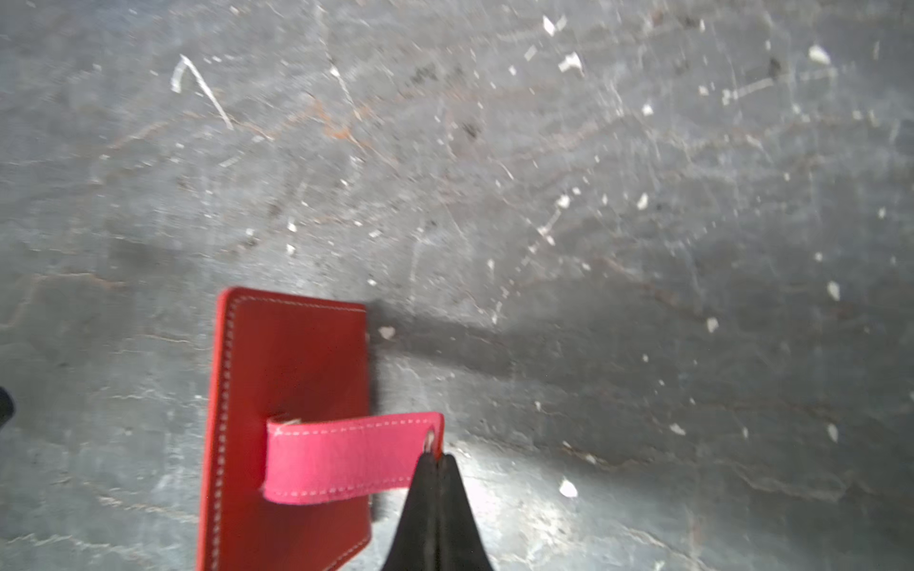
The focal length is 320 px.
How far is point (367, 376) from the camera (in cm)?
16.8
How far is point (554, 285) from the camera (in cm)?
16.1
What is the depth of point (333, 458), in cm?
10.0
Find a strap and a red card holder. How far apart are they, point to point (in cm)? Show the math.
Strap: pixel (344, 458), depth: about 10.1 cm
Red card holder: pixel (300, 457), depth: about 10.0 cm
Offset in the image plane: about 1.4 cm
Depth offset = 10.1 - 10.0 = 0.1 cm
Total distance = sqrt(offset in the image plane^2 + depth offset^2) = sqrt(1.4^2 + 0.1^2) = 1.4 cm
